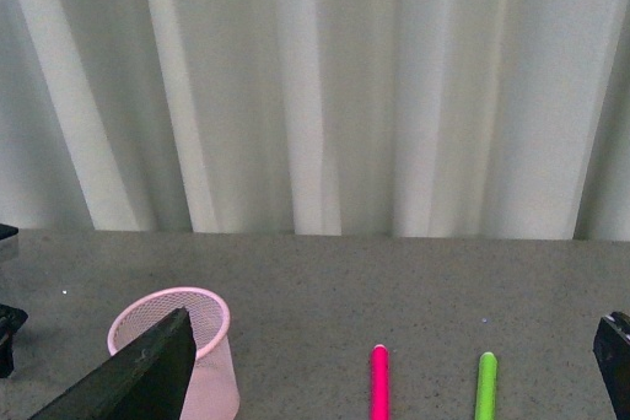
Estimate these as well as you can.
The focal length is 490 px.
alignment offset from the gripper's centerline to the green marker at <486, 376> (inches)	5 to the right, 11 down
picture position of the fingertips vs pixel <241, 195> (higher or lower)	lower
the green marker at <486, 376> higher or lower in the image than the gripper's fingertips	lower
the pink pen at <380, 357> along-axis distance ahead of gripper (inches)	10
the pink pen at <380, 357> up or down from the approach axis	down
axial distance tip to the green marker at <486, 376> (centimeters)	23
